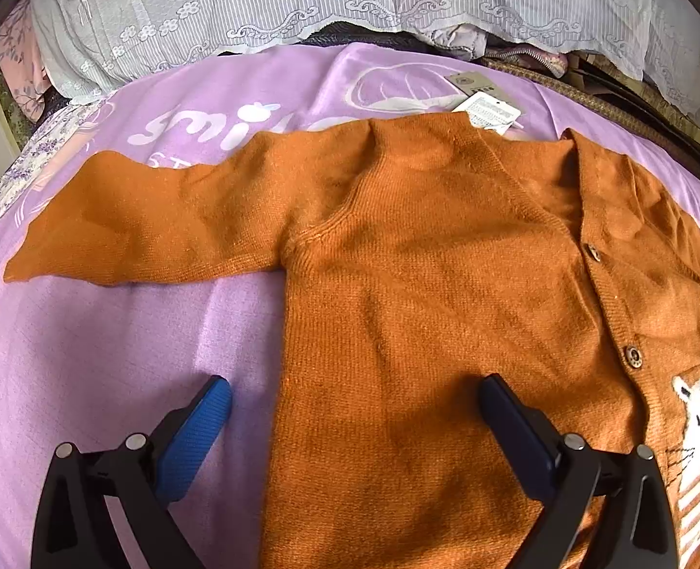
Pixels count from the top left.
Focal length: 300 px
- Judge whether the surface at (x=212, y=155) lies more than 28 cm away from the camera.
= No
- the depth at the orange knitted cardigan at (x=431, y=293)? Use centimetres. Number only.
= 11.5
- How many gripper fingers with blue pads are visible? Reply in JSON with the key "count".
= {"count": 2}
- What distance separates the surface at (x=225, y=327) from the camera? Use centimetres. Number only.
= 11.4
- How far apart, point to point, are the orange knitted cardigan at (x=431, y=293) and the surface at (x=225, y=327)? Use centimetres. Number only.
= 8.5
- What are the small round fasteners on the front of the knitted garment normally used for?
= Fastening the garment closed
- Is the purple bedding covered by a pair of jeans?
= No, it isn't.
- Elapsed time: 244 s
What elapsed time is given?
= 244 s
